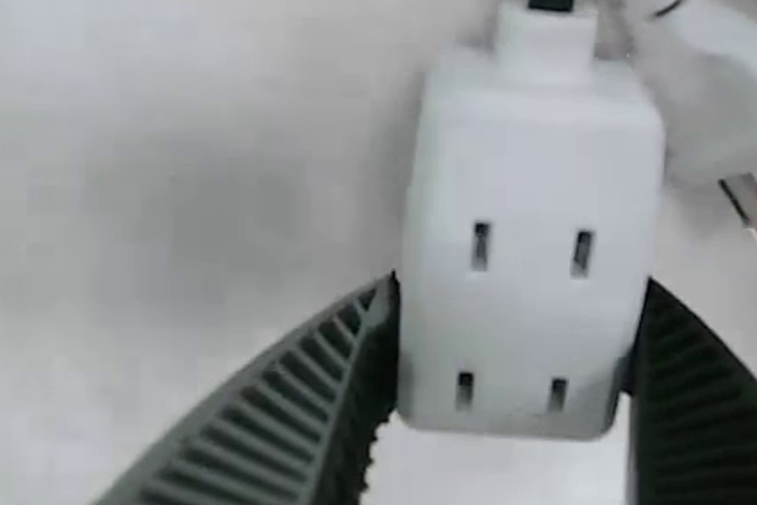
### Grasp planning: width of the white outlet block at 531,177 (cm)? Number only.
3.1

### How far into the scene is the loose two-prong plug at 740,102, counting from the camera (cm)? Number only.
11.4

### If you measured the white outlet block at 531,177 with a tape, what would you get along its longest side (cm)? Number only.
5.7

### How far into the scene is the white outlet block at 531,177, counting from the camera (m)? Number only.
0.097

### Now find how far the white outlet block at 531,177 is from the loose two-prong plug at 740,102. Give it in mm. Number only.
36

